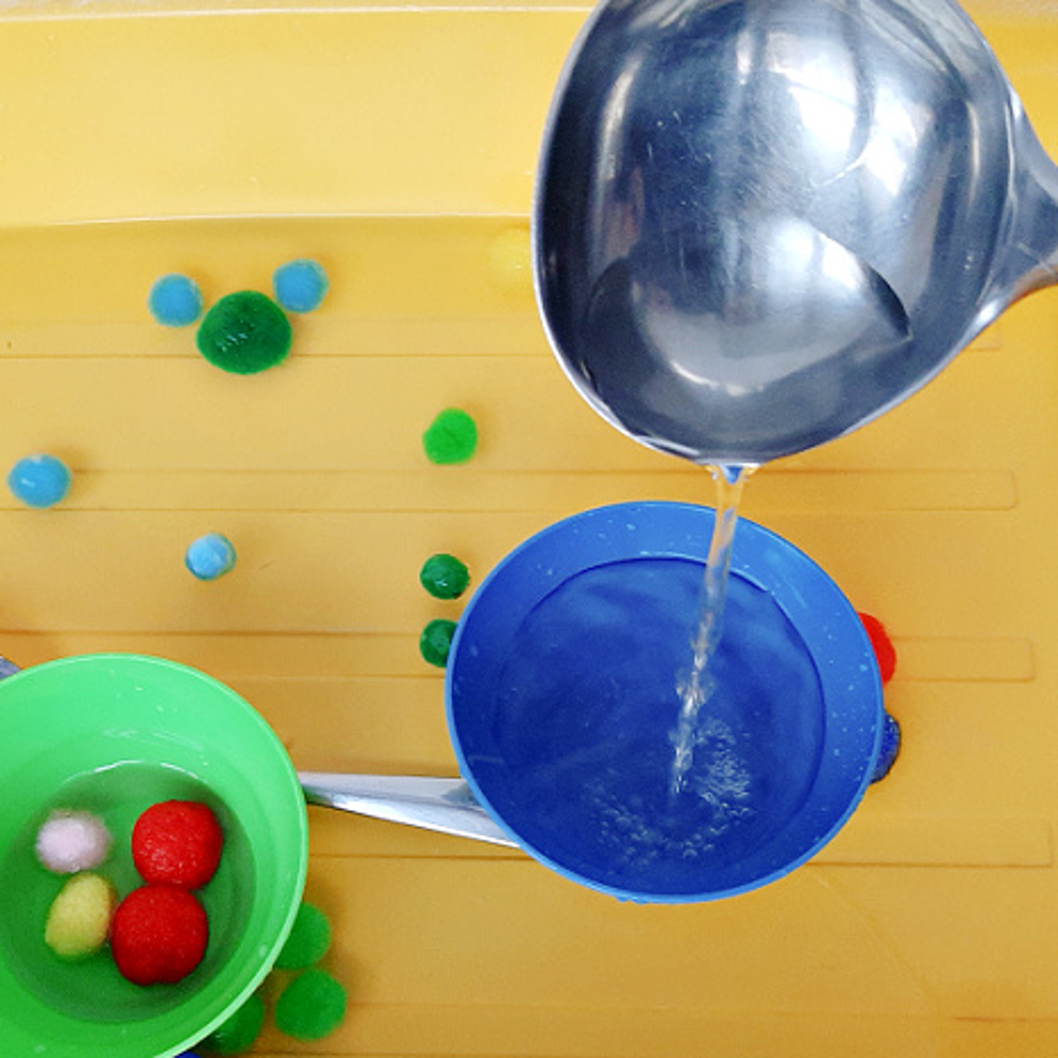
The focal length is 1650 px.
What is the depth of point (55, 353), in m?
0.448
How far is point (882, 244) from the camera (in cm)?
30.5
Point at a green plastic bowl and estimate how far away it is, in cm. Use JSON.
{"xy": [3, 891], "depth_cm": 36.9}
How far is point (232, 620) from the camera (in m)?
0.418
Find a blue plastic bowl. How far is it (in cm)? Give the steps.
Pixel: (616, 707)
Edges: (452, 648), (875, 761)
Size in pixels = sqrt((875 - 452)**2 + (761 - 648)**2) = 438 px
Actual size ~ 10.1 cm
Depth = focal length * actual size / size in pixels = 1650 * 10.1 / 438 = 38.0 cm
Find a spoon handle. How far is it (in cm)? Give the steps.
Pixel: (407, 802)
Edges: (298, 777), (516, 841)
Size in pixels = sqrt((516 - 298)**2 + (841 - 777)**2) = 227 px
Actual size ~ 5.3 cm
Depth = focal length * actual size / size in pixels = 1650 * 5.3 / 227 = 38.5 cm
